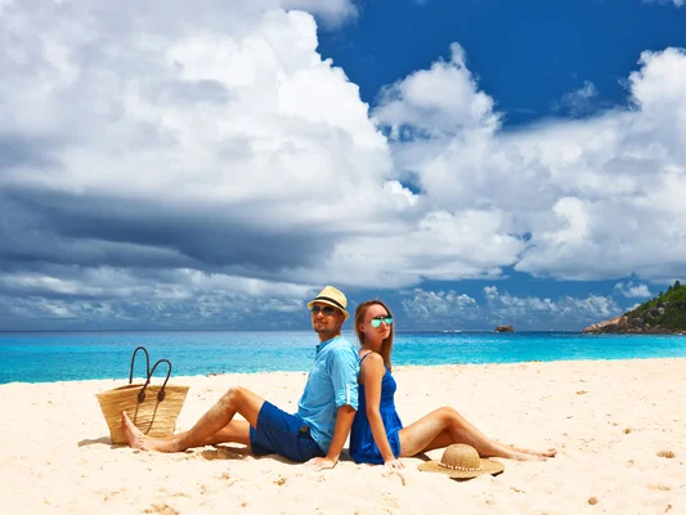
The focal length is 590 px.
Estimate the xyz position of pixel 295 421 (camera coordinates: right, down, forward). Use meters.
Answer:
(-0.44, 1.53, 5.47)

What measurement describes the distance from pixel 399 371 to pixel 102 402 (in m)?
12.1

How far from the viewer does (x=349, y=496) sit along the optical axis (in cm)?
442

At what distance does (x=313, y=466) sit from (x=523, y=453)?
222cm

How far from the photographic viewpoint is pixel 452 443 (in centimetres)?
595

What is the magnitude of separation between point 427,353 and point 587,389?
36.1 m

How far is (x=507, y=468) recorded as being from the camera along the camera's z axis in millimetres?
5519

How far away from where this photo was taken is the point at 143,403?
637 cm

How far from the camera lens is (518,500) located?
4.61 metres

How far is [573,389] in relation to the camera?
11864 mm

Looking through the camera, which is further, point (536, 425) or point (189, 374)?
point (189, 374)

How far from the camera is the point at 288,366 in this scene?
103ft

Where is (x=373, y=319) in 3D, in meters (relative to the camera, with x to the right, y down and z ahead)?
(0.29, 0.58, 5.39)

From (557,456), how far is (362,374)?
7.86 ft

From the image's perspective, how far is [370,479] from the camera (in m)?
4.83

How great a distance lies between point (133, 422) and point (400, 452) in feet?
9.47

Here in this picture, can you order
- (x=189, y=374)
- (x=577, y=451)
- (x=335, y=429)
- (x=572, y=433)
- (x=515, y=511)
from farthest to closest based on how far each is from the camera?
(x=189, y=374) > (x=572, y=433) > (x=577, y=451) > (x=335, y=429) > (x=515, y=511)

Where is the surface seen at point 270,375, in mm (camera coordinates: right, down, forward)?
(-2030, 3331, 16540)

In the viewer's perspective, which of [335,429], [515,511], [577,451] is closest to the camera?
[515,511]

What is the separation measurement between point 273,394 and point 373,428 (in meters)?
6.82

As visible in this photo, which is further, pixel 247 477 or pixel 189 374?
pixel 189 374

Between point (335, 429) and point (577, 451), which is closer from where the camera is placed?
point (335, 429)

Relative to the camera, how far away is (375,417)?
5141 millimetres
